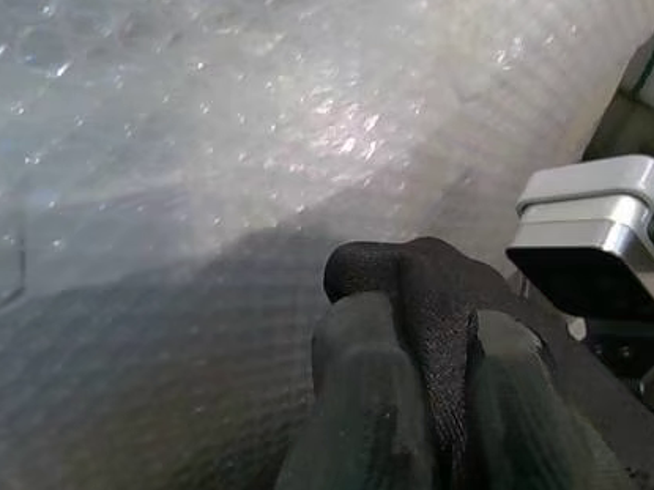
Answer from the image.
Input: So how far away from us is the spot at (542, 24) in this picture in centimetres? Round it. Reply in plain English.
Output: In camera coordinates, the spot at (542, 24) has a depth of 23 cm.
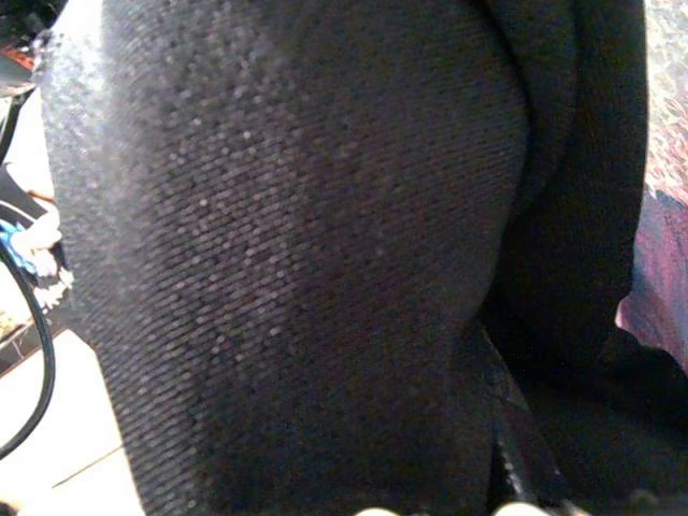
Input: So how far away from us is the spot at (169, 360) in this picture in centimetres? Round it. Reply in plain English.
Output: In camera coordinates, the spot at (169, 360) has a depth of 6 cm.
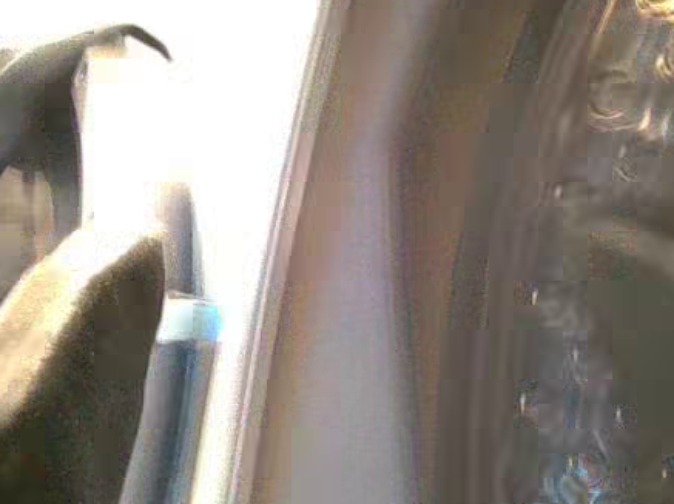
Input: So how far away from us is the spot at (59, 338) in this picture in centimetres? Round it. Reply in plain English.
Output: In camera coordinates, the spot at (59, 338) has a depth of 6 cm.
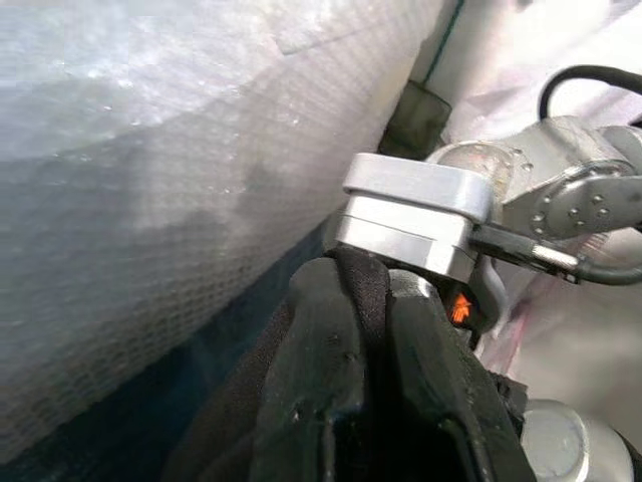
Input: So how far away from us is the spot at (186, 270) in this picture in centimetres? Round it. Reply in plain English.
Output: In camera coordinates, the spot at (186, 270) has a depth of 21 cm.
